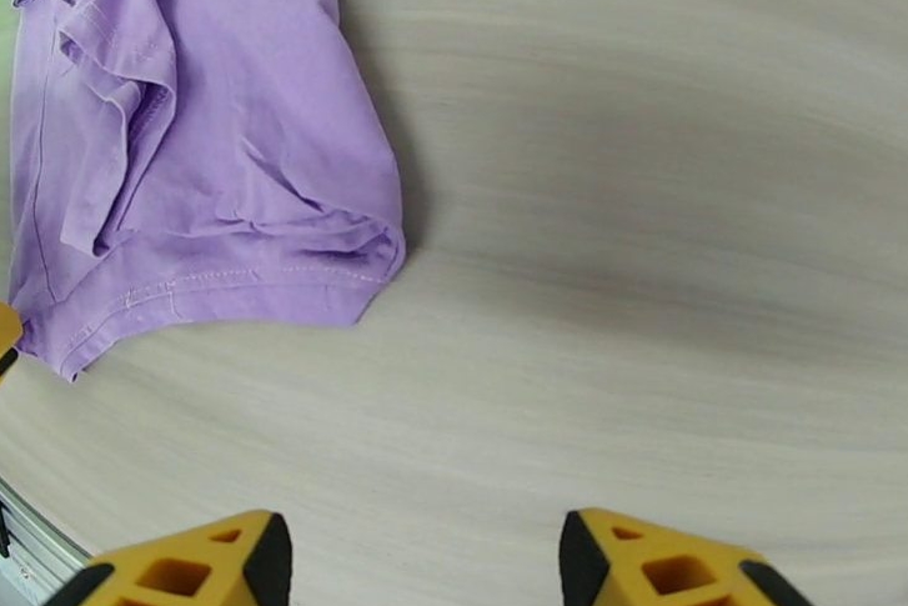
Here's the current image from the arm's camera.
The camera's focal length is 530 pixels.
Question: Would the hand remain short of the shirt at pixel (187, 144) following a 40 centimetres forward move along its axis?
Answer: No.

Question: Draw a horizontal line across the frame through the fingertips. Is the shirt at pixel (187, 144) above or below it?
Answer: Above.

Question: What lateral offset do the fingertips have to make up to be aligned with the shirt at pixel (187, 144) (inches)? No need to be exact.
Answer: Left by 4 inches.

